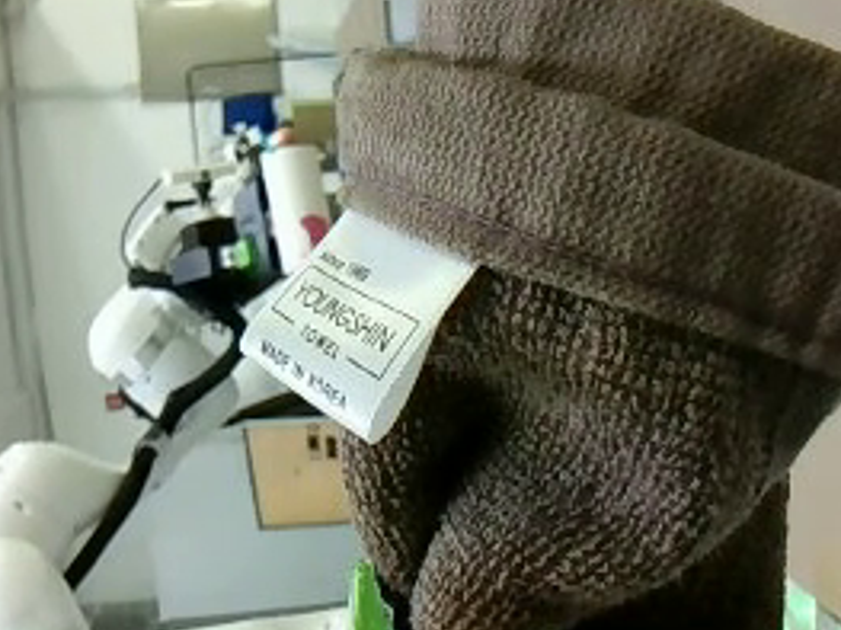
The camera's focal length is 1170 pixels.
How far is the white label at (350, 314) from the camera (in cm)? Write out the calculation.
Actual size ≈ 2.1 cm
Opposite edges: (305, 398), (396, 229)
Size in the image = √((396 − 305)² + (398 − 229)²) = 192 px
Distance = focal length × actual size / size in the image = 1170 × 2.1 / 192 = 12.8 cm
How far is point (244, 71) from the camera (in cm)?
582.1
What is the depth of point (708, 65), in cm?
11.3
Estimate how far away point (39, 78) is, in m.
5.722
